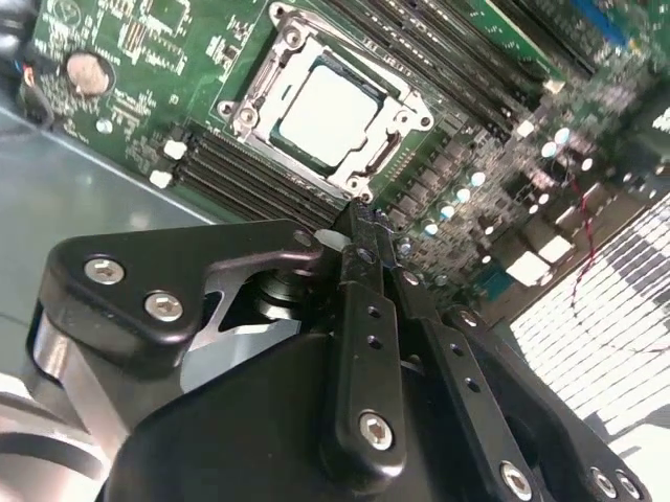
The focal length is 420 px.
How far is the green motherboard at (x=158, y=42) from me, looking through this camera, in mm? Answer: about 207 mm
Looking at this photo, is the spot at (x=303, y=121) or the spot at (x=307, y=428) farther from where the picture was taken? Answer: the spot at (x=303, y=121)
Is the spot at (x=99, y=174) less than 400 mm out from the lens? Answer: yes
